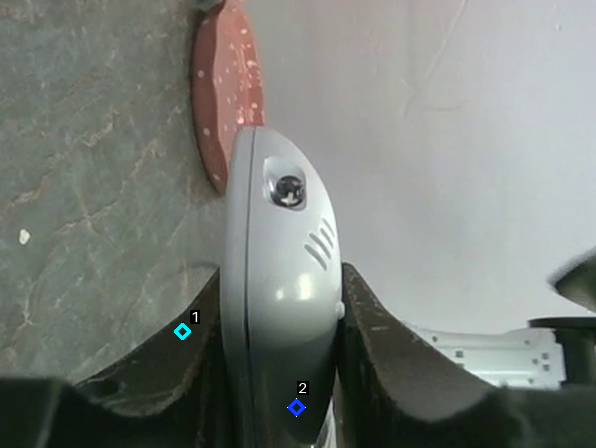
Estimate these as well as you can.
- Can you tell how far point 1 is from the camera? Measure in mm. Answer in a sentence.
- It's about 101 millimeters away.
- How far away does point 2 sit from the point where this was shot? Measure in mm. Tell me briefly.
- 102 millimeters.
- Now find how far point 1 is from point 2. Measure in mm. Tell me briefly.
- Approximately 24 millimeters.
